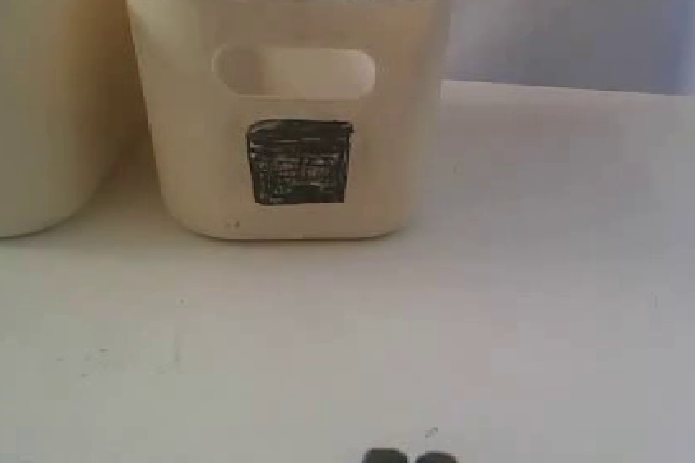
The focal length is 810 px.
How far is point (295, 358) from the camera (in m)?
0.397
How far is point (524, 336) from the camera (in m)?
0.426
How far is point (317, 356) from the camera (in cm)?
39.9
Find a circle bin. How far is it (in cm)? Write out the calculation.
Location: (267, 155)
Edges: (142, 82), (440, 82)
Span in pixels = 440 - 142 = 298 px
Physical span ≈ 16.0 cm
Depth = focal length · physical span / span in pixels = 810 · 16.0 / 298 = 43.5 cm
